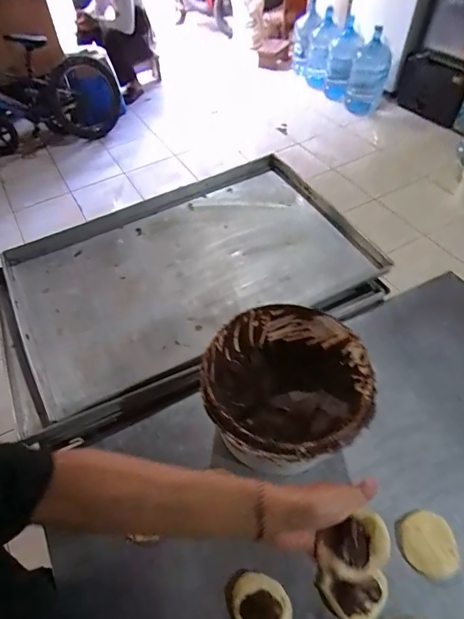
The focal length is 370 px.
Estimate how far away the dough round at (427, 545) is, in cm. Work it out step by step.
Opposite edges: (429, 511), (429, 579)
Physical size ≈ 9.3 cm
Apparent size = 579 - 511 = 68 px
Distance from the camera = focal length × physical size / apparent size = 370 × 9.3 / 68 = 50.6 cm
